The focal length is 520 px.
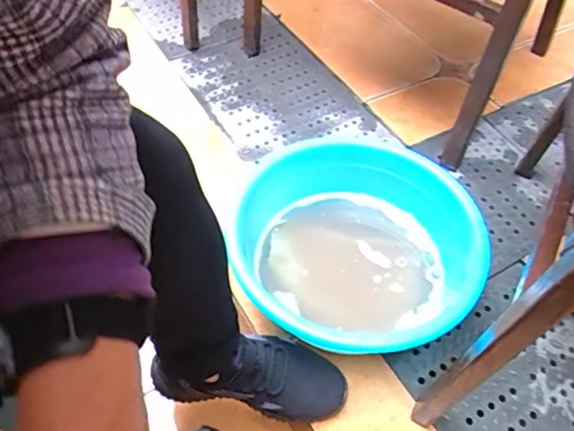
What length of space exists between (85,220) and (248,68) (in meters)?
1.043

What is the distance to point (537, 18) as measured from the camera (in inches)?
44.03

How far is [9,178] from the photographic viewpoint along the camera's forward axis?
0.817 feet

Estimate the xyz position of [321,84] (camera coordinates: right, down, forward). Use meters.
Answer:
(0.080, -0.301, 1.203)

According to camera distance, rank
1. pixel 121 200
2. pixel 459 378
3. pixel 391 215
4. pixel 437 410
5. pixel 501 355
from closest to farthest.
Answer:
pixel 121 200 → pixel 501 355 → pixel 459 378 → pixel 437 410 → pixel 391 215

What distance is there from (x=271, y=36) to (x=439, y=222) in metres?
0.720

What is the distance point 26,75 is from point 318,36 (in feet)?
3.828

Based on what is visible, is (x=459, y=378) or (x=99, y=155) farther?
(x=459, y=378)

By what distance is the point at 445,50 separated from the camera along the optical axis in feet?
4.204

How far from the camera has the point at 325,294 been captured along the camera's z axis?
0.771 meters

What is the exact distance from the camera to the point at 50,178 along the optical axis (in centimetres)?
24.7

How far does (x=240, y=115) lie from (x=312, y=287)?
0.472 meters

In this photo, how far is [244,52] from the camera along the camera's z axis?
1245 millimetres

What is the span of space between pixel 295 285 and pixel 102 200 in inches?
21.76

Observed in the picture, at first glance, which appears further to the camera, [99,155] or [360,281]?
[360,281]

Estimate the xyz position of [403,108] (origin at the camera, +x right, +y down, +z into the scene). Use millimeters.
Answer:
(265, -245, 1194)

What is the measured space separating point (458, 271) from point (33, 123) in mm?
693

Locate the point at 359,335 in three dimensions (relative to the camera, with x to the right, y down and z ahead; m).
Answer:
(0.086, 0.143, 0.622)

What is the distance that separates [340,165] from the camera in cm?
89.9

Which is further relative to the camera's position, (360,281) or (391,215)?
(391,215)

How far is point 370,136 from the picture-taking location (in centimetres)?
108.0

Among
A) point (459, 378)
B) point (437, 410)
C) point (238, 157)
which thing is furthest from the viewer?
point (238, 157)

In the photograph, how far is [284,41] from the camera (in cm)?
130.4
